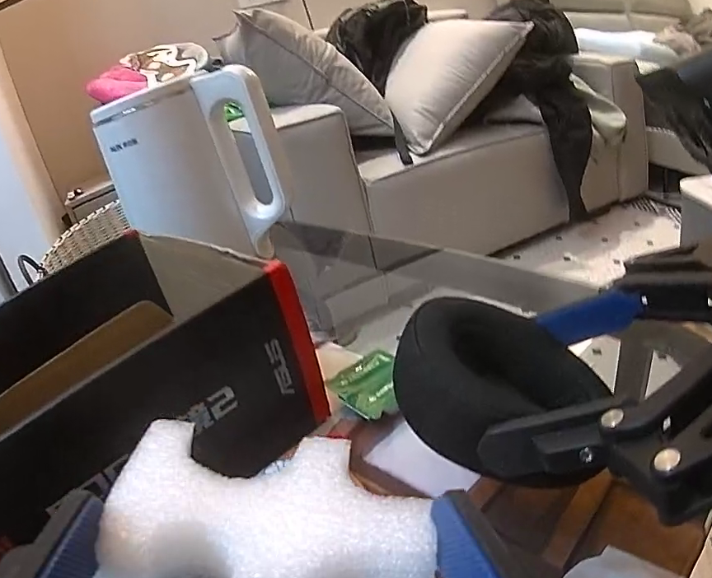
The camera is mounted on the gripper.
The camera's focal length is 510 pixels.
1. What's the camera depth reading for the spot at (278, 421), in meters? Number only.
0.278
2. What's the z-distance of the spot at (161, 517) from the camera, in meters? Number only.
0.111
3. Compute the depth of the spot at (485, 435) in camera coordinates. In meters, please. Number only.
0.163
4. Roughly how far is the spot at (355, 67) from the spot at (609, 322) in the actual scene, in meters? Number only.
1.200
5. Is the spot at (313, 567) more in the foreground than the spot at (624, 45)?
yes
6. how far between the spot at (313, 567) and the spot at (278, 421)
In meters, please. Number only.
0.180
